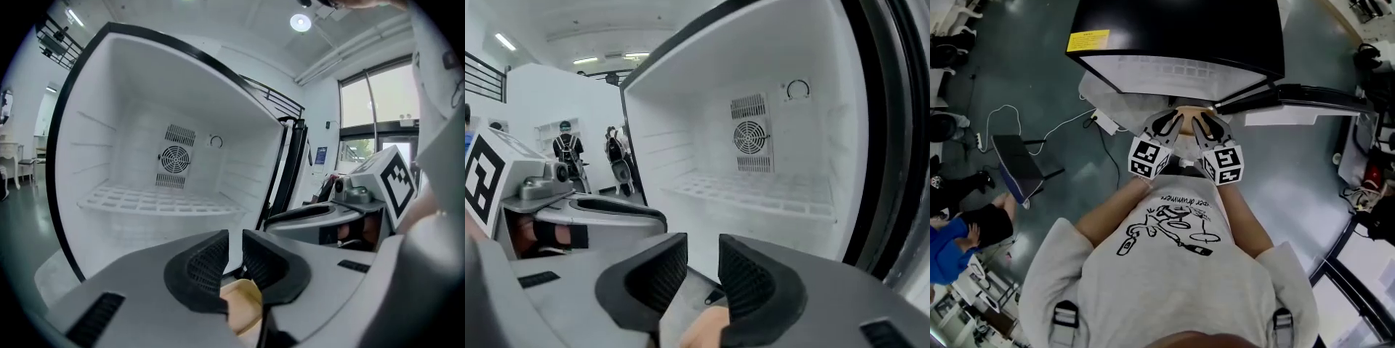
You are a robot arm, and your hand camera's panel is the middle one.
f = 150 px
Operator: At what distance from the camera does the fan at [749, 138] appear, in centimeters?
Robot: roughly 34.0 cm
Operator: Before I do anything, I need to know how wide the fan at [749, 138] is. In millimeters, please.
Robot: roughly 79 mm
